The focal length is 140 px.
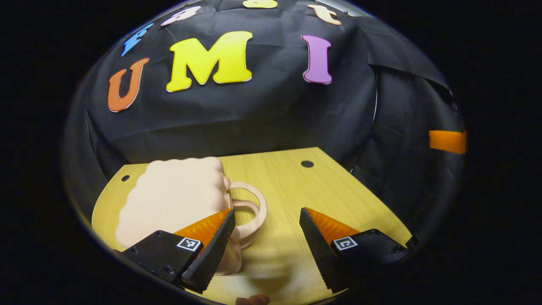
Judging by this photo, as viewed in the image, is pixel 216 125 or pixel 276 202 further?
pixel 216 125

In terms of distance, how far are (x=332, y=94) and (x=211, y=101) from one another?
0.532 m

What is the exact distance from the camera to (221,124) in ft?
1.591

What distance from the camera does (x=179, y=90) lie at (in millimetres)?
363

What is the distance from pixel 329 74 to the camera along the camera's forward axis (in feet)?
1.547

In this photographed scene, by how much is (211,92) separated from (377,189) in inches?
39.77

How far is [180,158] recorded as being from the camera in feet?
1.648

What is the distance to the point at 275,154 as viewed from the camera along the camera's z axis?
23.17 inches

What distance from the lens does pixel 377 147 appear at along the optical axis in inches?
23.64

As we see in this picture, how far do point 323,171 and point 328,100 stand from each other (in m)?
0.377

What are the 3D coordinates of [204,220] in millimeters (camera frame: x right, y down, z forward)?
(-62, 70, 100)

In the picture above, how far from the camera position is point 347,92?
0.534 m

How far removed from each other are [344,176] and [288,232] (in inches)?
12.69

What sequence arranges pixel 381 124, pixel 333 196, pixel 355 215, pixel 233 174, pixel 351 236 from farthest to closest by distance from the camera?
pixel 381 124 → pixel 233 174 → pixel 333 196 → pixel 355 215 → pixel 351 236

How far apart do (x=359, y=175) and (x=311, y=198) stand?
579 mm

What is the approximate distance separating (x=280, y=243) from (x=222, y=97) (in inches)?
21.13

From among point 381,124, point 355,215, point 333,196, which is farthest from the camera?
point 381,124

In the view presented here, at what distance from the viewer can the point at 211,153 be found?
53.7cm

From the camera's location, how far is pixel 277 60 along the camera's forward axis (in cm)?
40.8

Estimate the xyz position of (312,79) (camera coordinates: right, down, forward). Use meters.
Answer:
(0.179, -0.363, 0.471)

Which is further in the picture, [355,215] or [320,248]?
[355,215]

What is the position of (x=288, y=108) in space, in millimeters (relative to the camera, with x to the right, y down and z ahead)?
(75, -215, 525)

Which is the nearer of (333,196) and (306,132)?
(333,196)
